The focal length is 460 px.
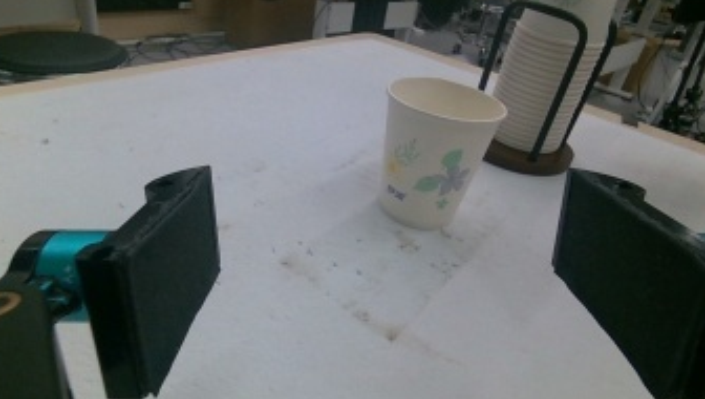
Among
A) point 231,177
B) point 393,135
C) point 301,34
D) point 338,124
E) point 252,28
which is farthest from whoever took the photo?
point 301,34

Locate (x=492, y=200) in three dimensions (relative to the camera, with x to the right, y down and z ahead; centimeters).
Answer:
(10.5, 0.1, 34.5)

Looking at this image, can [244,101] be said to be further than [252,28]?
No

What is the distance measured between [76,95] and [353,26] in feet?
4.260

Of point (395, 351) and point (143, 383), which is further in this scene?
point (395, 351)

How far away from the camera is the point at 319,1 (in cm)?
240.2

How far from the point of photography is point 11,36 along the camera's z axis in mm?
1075

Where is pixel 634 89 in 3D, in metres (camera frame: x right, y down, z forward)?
(1.829, -0.715, 2.943)

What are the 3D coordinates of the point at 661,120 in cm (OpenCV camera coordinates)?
(114.9, -29.3, 168.8)

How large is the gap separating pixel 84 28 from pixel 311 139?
5.966 feet

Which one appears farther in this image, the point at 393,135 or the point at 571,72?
the point at 571,72

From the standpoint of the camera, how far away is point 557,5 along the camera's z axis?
34.5 cm

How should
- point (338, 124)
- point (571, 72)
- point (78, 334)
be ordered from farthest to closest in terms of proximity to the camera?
point (338, 124) > point (571, 72) > point (78, 334)

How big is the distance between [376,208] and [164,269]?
0.777ft

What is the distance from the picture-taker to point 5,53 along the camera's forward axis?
3.214 feet

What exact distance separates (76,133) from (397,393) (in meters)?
0.295

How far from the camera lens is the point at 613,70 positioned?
2747 mm

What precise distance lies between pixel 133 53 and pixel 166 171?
2367mm

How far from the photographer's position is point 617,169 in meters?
0.437

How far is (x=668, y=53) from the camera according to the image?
2733mm

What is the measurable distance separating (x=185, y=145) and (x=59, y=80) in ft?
0.557

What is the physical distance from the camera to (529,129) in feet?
1.281

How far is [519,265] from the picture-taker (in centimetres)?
28.2
